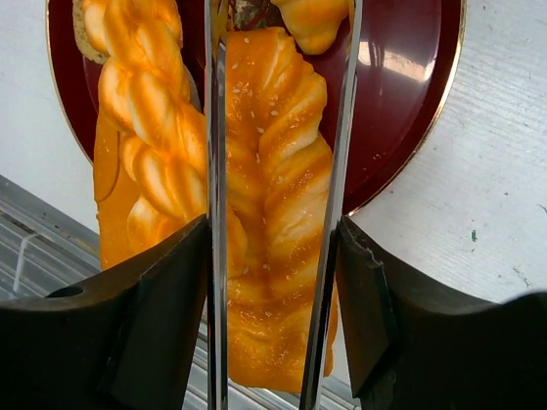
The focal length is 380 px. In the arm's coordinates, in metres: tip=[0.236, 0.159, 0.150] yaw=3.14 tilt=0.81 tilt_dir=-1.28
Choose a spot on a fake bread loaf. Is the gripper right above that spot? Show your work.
Fake bread loaf: pixel (275, 186)
Spot straight below the gripper: (318, 193)
Error right in the picture ≈ -0.027 m
Error up in the picture ≈ 0.003 m
Picture right, in the arm's axes = (cos(yaw), sin(yaw)) = (cos(3.14), sin(3.14)) = (-1.000, 0.002)
Picture up, in the arm's axes = (-sin(yaw), cos(yaw)) = (-0.002, -1.000)
Move = error right × picture right + error up × picture up = -0.027 × (-1.000, 0.002) + 0.003 × (-0.002, -1.000) = (0.027, -0.003) m
New position = tip + move = (0.236, 0.159) + (0.027, -0.003) = (0.263, 0.156) m
Distance to move = √(0.027² + (-0.003)²) = 0.027 m
Lined up (within 0.02 m)? 0.027 ≥ 0.02, so no
